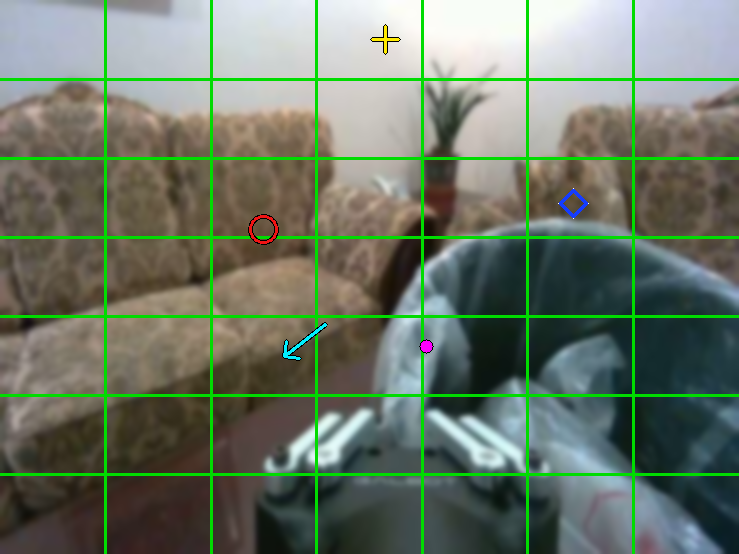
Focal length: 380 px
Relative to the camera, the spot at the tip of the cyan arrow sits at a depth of 4 feet.
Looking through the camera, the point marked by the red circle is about 6 feet away.
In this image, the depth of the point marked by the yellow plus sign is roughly 8 feet.
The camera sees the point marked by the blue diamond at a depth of 5 feet.
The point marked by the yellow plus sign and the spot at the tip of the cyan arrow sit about 6 feet from each other.
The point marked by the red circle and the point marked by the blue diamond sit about 4 feet from each other.
